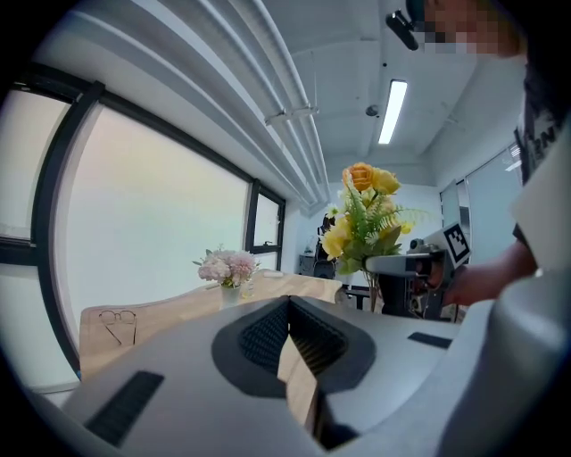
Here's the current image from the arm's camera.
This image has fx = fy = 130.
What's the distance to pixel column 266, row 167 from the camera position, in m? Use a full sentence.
From the viewpoint of this photo, pixel column 266, row 167 is 1.325 meters away.
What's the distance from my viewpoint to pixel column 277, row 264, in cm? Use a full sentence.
Relative to the camera, pixel column 277, row 264 sits at a depth of 242.1 centimeters.
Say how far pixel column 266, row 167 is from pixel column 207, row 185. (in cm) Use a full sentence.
The distance from pixel column 266, row 167 to pixel column 207, row 185 is 61.3 centimeters.
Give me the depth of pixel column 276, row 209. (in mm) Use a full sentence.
The distance between the lens and pixel column 276, row 209 is 2271 millimeters.
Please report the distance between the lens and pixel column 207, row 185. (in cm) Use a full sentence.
The z-distance from the camera to pixel column 207, row 185 is 106.8 centimeters.
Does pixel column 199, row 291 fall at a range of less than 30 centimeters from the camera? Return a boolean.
False
